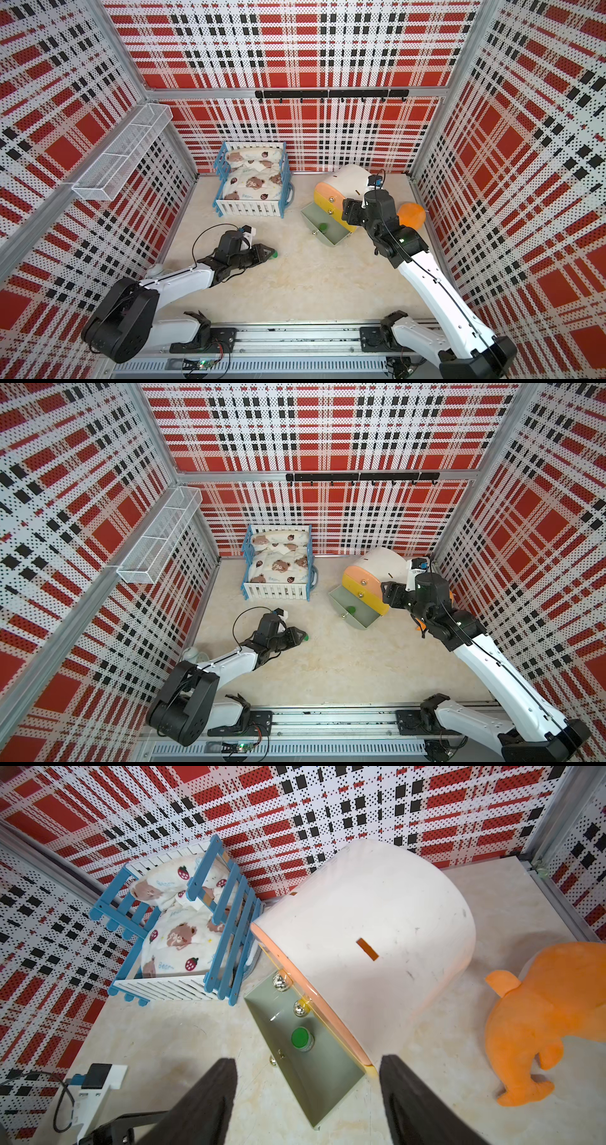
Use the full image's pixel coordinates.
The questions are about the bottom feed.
the orange soft toy at column 557, row 1012 lateral displacement: right: 0.307 meters
the green drawer at column 328, row 1080 position wrt fingertips: right: 0.037 meters, down: 0.253 meters, forward: 0.168 meters
